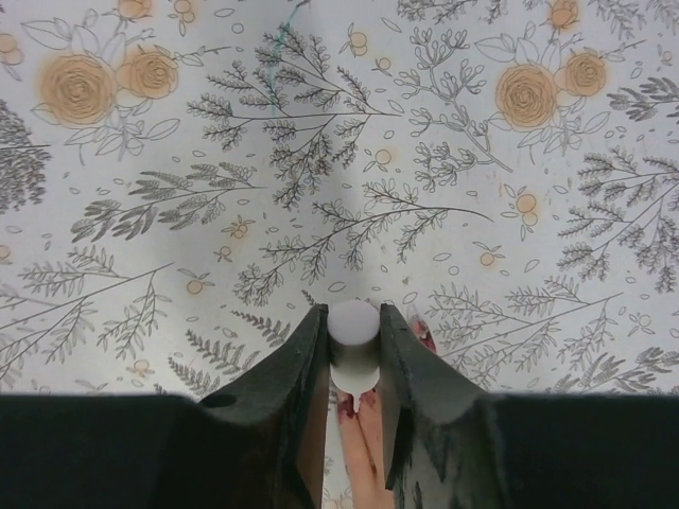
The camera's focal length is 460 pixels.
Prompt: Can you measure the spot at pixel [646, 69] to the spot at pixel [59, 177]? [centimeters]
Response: approx. 35.9 centimeters

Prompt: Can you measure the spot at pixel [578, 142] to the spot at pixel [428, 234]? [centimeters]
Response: approx. 11.2 centimeters

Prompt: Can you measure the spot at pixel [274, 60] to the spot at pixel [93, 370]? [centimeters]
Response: approx. 20.7 centimeters

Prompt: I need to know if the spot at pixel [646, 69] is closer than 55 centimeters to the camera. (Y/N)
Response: Y

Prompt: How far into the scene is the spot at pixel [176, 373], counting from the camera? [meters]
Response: approx. 0.272 meters

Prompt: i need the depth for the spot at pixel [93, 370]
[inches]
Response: approx. 10.6 inches

